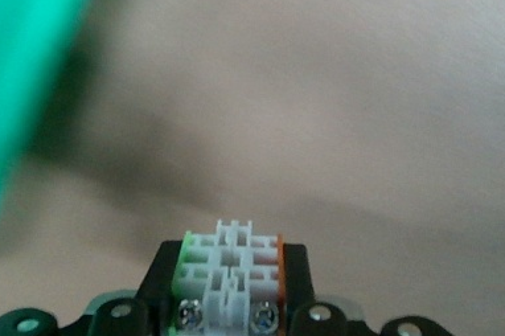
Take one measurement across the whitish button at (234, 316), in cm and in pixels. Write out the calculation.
True span ≈ 2.8 cm
Opposite edges: (174, 315), (281, 317)
Span in pixels = √((281 - 174)² + (317 - 315)²) = 107 px
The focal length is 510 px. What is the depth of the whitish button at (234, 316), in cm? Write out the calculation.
Depth = focal length × true span / span in pixels = 510 × 2.8 / 107 = 13.3 cm
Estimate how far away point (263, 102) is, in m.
0.201
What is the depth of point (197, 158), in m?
0.209
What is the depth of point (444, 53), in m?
0.196
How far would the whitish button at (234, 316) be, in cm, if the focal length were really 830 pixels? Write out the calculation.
Depth = focal length × true span / span in pixels = 830 × 2.8 / 107 = 21.7 cm
